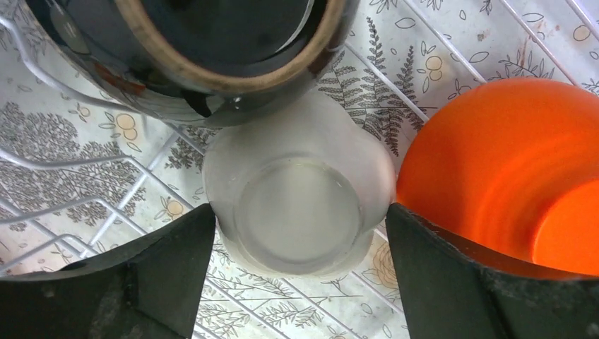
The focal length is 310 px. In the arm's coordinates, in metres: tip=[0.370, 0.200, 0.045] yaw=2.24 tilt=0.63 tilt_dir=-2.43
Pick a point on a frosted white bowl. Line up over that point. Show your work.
Frosted white bowl: at (300, 201)
Spot straight below the gripper: (300, 210)
Gap right in the picture ≈ 0.001 m
Gap up in the picture ≈ 0.014 m
Picture right, in the arm's axes = (cos(yaw), sin(yaw)) = (cos(2.24), sin(2.24)) = (-0.620, 0.784)
Picture up, in the arm's axes = (-sin(yaw), cos(yaw)) = (-0.784, -0.620)
Move = gap right * picture right + gap up * picture up = 0.001 * (-0.620, 0.784) + 0.014 * (-0.784, -0.620) = (-0.012, -0.008) m
Goal = tip + move = (0.370, 0.200) + (-0.012, -0.008) = (0.358, 0.192) m
Distance to move = sqrt((-0.012)^2 + (-0.008)^2) = 0.014 m
Lined up to begin with (within 0.02 m)? 0.014 < 0.02, so yes
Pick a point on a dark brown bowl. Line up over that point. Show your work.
Dark brown bowl: at (212, 42)
Spot straight below the gripper: (300, 210)
Gap right in the picture ≈ -0.018 m
Gap up in the picture ≈ 0.066 m
Picture right, in the arm's axes = (cos(yaw), sin(yaw)) = (cos(2.24), sin(2.24)) = (-0.620, 0.784)
Picture up, in the arm's axes = (-sin(yaw), cos(yaw)) = (-0.784, -0.620)
Move = gap right * picture right + gap up * picture up = -0.018 * (-0.620, 0.784) + 0.066 * (-0.784, -0.620) = (-0.041, -0.055) m
Goal = tip + move = (0.370, 0.200) + (-0.041, -0.055) = (0.329, 0.145) m
Distance to move = sqrt((-0.041)^2 + (-0.055)^2) = 0.069 m
Lined up to begin with (within 0.02 m)? 0.069 >= 0.02, so no
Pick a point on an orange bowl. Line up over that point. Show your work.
Orange bowl: at (508, 169)
Spot straight below the gripper: (300, 210)
Gap right in the picture ≈ 0.080 m
Gap up in the picture ≈ 0.027 m
Picture right, in the arm's axes = (cos(yaw), sin(yaw)) = (cos(2.24), sin(2.24)) = (-0.620, 0.784)
Picture up, in the arm's axes = (-sin(yaw), cos(yaw)) = (-0.784, -0.620)
Move = gap right * picture right + gap up * picture up = 0.080 * (-0.620, 0.784) + 0.027 * (-0.784, -0.620) = (-0.071, 0.046) m
Goal = tip + move = (0.370, 0.200) + (-0.071, 0.046) = (0.299, 0.246) m
Distance to move = sqrt((-0.071)^2 + 0.046^2) = 0.085 m
Lined up to begin with (within 0.02 m)? 0.085 >= 0.02, so no
